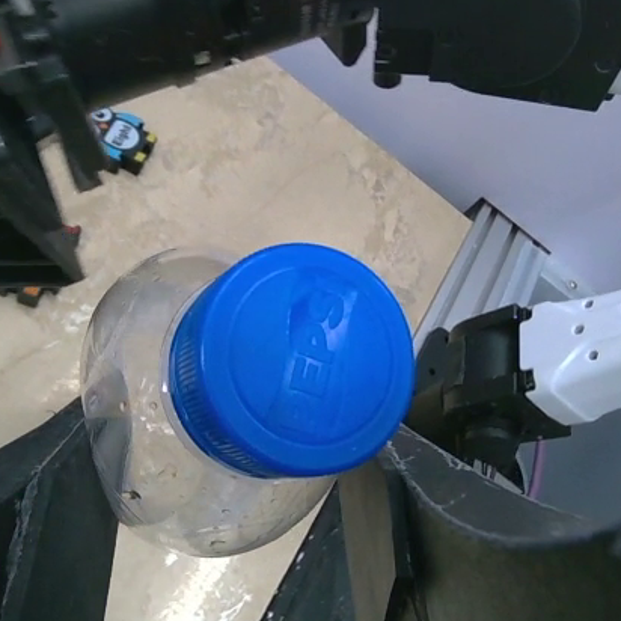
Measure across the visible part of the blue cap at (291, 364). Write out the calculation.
True span ≈ 3.1 cm
Edge pixels: (291, 244), (291, 475)
Span in pixels = 475 − 244 = 231 px
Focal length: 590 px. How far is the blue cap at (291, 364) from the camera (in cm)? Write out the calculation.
Depth = focal length × true span / span in pixels = 590 × 3.1 / 231 = 7.9 cm
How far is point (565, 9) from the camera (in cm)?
15.0
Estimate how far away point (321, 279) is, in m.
0.083
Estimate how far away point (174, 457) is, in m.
0.103
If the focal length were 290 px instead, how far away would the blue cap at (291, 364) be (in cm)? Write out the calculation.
Depth = focal length × true span / span in pixels = 290 × 3.1 / 231 = 3.9 cm
